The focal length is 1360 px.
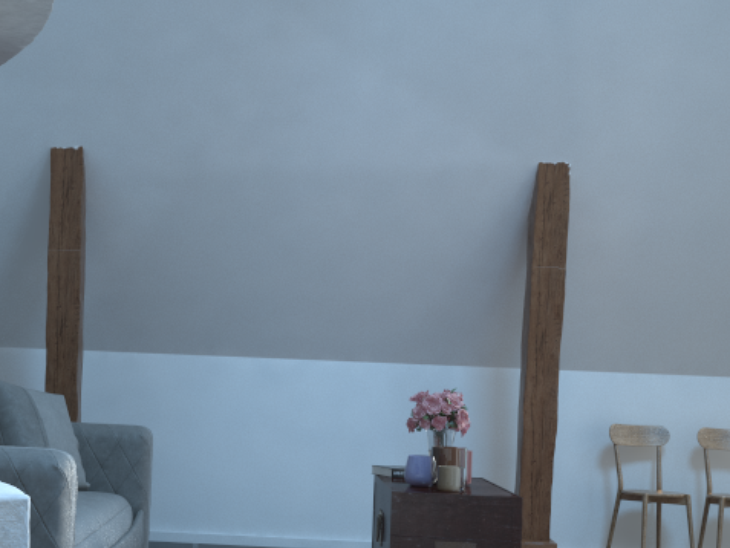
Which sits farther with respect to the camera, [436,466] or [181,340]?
[181,340]

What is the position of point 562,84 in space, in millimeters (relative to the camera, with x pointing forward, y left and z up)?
(6031, -848, 819)

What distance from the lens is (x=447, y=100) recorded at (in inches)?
239

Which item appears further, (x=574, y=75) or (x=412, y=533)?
(x=574, y=75)

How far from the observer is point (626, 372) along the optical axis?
23.0 ft

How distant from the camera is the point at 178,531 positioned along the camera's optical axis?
6.81 meters

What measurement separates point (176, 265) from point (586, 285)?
1976mm

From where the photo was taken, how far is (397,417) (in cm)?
692

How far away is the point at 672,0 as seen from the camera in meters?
5.81

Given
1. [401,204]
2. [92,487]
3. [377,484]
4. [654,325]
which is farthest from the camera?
[654,325]

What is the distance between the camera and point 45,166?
6.20 m

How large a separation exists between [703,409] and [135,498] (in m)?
2.94

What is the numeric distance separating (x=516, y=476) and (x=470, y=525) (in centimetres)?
203

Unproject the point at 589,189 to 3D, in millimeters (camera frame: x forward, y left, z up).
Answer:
(6349, -1016, 386)

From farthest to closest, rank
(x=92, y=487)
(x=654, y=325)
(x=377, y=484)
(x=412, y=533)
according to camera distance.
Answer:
(x=654, y=325), (x=92, y=487), (x=377, y=484), (x=412, y=533)

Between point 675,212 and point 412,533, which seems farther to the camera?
point 675,212

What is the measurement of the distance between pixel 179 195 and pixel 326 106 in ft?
2.72

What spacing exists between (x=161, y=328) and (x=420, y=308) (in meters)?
1.29

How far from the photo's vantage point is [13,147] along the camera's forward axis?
6.14 meters

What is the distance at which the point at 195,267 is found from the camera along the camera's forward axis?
6.56 m

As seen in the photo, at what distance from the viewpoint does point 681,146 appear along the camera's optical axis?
623 centimetres

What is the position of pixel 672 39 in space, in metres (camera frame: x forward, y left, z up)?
(5.91, -1.29, 0.99)

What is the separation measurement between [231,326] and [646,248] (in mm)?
2027
